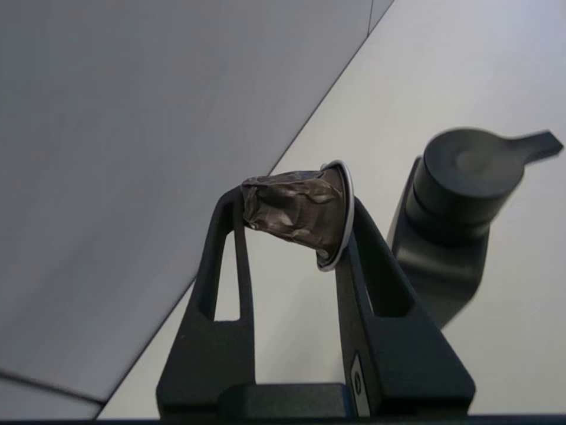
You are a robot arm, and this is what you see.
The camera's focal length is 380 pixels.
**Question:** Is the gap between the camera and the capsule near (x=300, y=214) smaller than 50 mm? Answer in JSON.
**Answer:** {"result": false}

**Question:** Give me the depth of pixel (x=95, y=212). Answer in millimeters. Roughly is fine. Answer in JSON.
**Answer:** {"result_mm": 167}

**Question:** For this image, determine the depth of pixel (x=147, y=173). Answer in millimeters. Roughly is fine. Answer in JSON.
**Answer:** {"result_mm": 188}

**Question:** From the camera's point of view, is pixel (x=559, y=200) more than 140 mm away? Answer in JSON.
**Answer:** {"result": true}

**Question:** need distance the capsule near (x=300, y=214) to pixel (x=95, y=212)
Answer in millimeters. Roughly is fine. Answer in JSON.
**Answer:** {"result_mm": 109}

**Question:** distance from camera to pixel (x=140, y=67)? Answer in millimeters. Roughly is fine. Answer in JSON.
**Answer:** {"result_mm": 159}

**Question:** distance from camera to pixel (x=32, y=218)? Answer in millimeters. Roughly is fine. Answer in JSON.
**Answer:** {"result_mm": 140}

